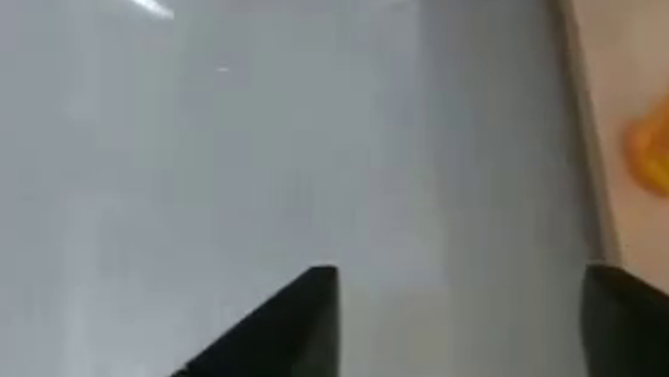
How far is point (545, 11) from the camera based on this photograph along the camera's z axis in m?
0.37

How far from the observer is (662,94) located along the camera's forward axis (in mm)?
315

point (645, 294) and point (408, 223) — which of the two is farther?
point (408, 223)

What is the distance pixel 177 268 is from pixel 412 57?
0.454ft

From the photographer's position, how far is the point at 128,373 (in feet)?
1.03

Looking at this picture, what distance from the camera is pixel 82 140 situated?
338 mm

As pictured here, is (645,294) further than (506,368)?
No

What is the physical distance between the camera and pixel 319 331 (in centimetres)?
8.6

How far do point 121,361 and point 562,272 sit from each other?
183 millimetres

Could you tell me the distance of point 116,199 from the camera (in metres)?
0.33

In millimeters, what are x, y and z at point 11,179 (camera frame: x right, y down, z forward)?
(-129, -4, 332)

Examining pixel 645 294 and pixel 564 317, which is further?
pixel 564 317

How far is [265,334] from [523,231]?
273mm

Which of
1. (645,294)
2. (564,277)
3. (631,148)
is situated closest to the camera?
(645,294)

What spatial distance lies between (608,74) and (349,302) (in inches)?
5.55

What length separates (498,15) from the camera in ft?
1.21

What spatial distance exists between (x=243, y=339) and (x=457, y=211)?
26.7 centimetres

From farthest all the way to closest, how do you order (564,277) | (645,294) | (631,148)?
1. (564,277)
2. (631,148)
3. (645,294)

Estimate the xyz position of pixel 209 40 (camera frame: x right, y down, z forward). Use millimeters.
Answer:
(-54, -65, 355)

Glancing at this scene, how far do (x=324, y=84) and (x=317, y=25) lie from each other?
29 mm

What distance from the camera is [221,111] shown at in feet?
1.14

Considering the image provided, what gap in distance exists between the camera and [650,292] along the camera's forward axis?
9.4cm

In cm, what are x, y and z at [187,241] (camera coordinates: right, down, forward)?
(-5.9, 2.1, 33.0)
